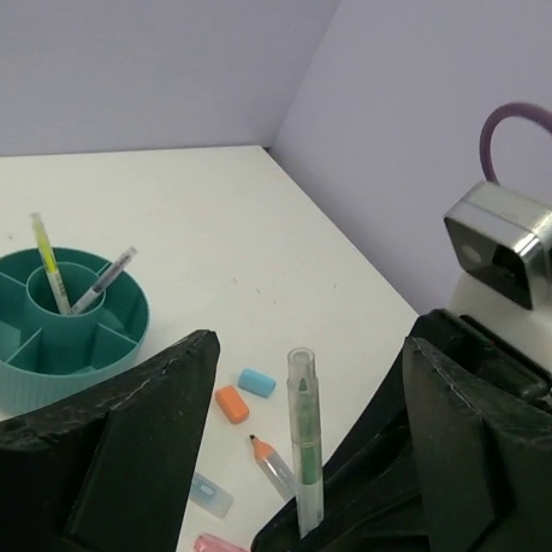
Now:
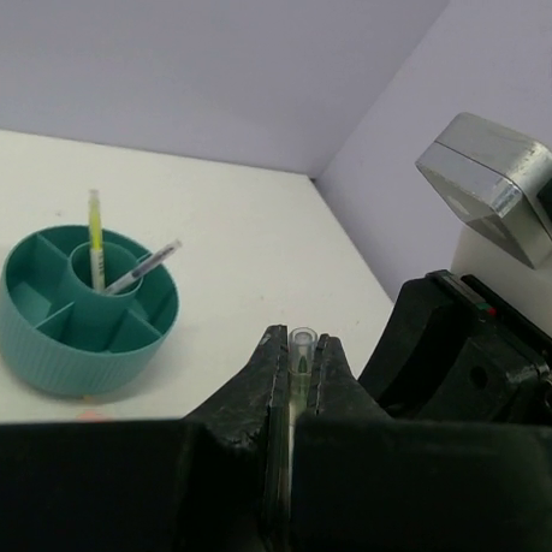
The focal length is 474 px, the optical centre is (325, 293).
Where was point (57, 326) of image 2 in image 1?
[30, 356]
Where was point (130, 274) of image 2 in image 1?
[92, 290]
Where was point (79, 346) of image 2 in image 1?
[59, 368]
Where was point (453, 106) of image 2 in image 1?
[393, 48]
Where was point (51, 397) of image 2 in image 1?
hidden
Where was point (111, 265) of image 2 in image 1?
[71, 284]
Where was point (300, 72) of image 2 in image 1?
[229, 41]
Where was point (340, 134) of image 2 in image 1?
[285, 96]
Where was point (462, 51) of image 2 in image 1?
out of view
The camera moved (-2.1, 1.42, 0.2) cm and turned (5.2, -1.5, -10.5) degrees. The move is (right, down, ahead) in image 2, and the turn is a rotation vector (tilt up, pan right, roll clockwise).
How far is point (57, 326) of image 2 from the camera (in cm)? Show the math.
In image 1: (30, 356)
Lens distortion: small
Corrected for the turn = (30, 356) rotated by (-5.2, 1.5, 10.5) degrees = (33, 345)
Parallax in x = 33 - 57 = -24 px
Pixels from centre = 33 - 325 = -292 px
Depth = (focal length * move right - pixels from centre * move ahead) / parallax = (474 * (-2.1) - (-292) * 0.2) / (-24) = (-995.4 - (-58.4)) / (-24) = -937 / (-24) = 39.0 cm
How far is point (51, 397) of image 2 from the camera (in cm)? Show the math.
In image 1: hidden, so can't triangulate
Depth ~ 42.3 cm
